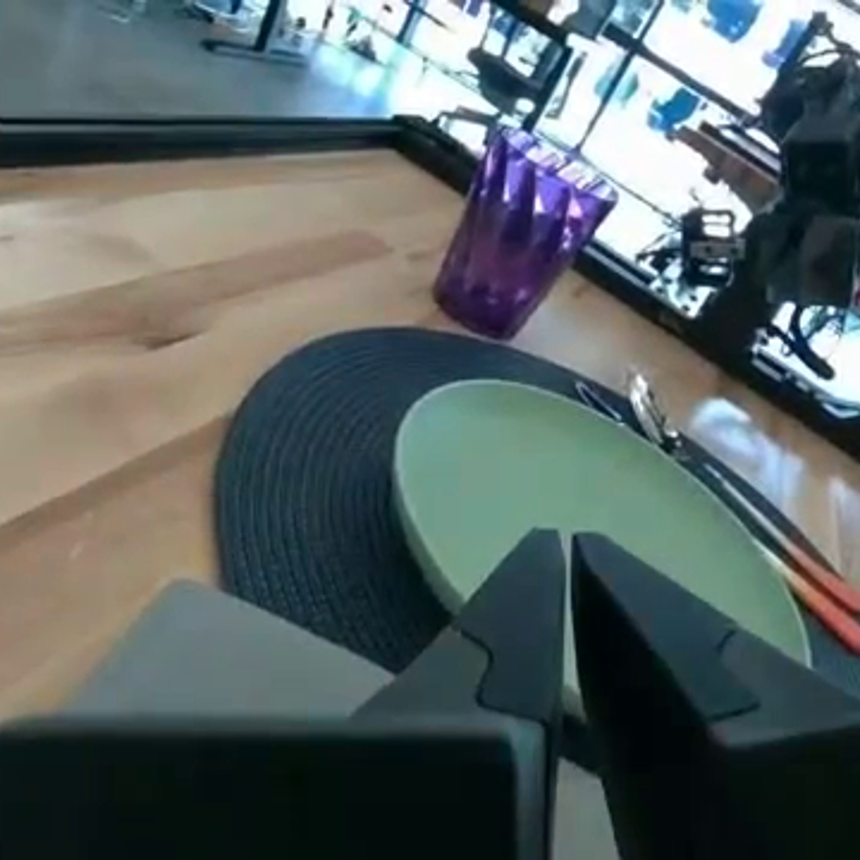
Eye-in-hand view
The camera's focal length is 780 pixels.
Lining my fingers up with the orange handle at <830, 612> takes a sideways move of 17.2 cm to the right.
Projected onto the approach axis, the distance from the fingertips to the orange handle at <830, 612> comes to 27.9 cm.
Judging by the wrist camera, the tool tip reaches alignment with the orange handle at <830, 612> by moving down.
